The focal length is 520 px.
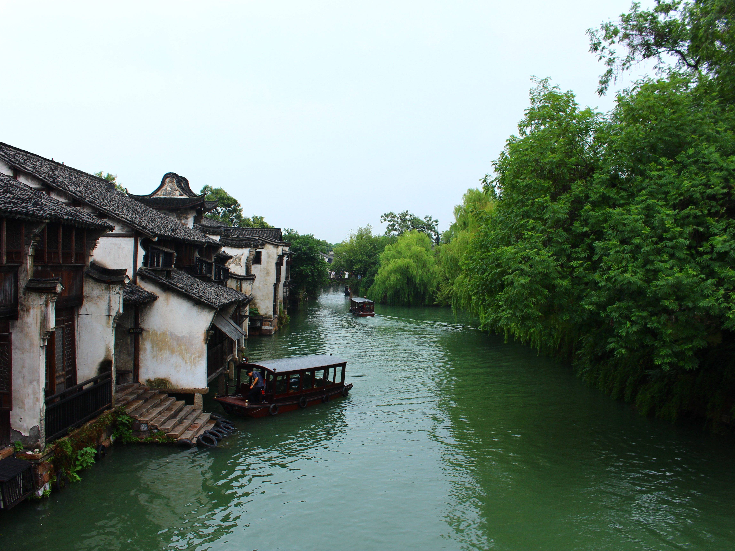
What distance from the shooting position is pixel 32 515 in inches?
367

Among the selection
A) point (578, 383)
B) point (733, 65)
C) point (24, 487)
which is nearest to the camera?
point (24, 487)

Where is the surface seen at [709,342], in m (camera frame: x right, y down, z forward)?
(10.19, 1.99, 15.53)

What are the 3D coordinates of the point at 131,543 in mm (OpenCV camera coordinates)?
(-4070, 4621, 8954)

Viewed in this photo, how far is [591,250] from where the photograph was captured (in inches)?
570

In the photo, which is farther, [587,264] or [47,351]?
[587,264]

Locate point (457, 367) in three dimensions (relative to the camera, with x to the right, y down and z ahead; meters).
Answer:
(4.19, 4.28, 24.20)

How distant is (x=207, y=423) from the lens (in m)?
14.4

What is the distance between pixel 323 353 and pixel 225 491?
1510cm

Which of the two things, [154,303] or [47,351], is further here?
[154,303]

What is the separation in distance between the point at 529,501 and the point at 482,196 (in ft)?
75.7

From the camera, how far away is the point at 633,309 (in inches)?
457

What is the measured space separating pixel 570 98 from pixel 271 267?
23507mm

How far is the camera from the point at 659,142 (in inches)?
523

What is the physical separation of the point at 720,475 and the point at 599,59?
45.1 ft

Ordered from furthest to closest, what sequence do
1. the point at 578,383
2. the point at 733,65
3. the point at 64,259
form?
the point at 578,383
the point at 733,65
the point at 64,259

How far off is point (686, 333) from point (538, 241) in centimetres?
387

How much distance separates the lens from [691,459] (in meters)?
13.2

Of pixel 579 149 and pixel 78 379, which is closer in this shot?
pixel 78 379

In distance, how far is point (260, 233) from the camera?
39.2 meters

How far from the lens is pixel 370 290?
55408 mm

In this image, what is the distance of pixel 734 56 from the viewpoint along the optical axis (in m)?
13.6

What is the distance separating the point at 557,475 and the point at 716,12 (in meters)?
12.3
